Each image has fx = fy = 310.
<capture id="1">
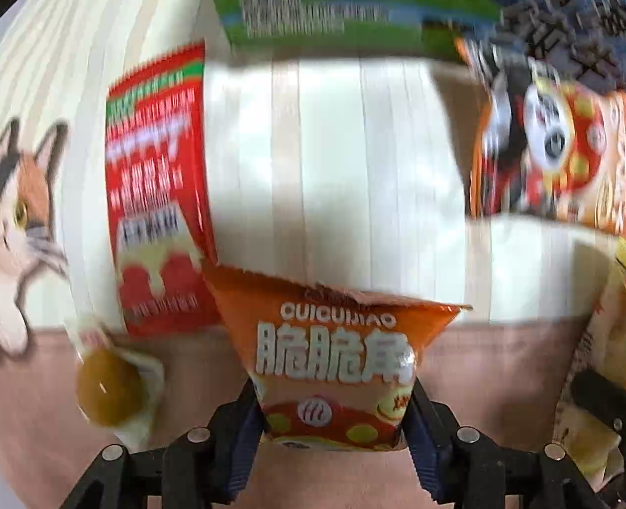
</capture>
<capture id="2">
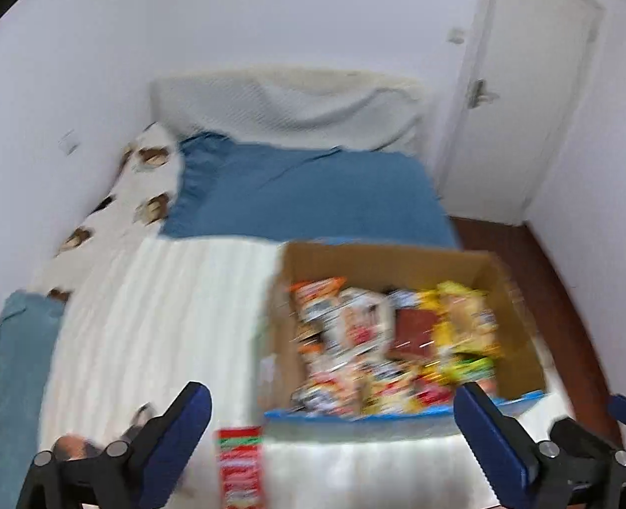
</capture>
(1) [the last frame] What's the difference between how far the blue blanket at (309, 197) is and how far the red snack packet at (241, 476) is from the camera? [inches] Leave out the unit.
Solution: 37.6
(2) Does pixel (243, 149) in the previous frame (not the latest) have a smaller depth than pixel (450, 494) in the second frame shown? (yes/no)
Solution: yes
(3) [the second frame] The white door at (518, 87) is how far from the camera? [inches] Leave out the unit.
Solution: 52.3
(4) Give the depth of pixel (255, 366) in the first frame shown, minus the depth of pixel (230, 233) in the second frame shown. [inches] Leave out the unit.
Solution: -39.0
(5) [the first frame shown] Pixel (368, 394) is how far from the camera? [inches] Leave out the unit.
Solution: 3.2
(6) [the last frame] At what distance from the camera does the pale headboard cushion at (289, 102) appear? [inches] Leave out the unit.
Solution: 56.1
